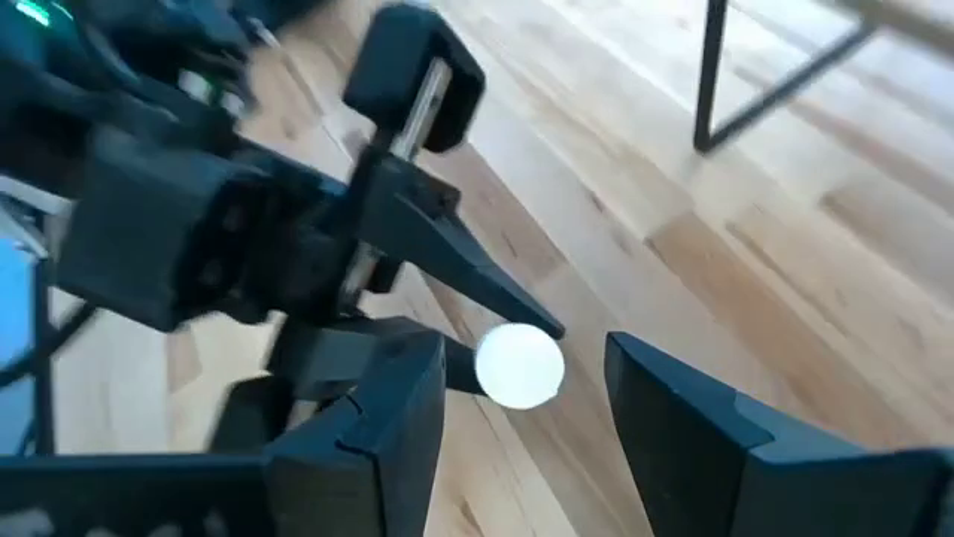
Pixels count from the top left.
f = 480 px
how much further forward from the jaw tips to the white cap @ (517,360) 29 mm
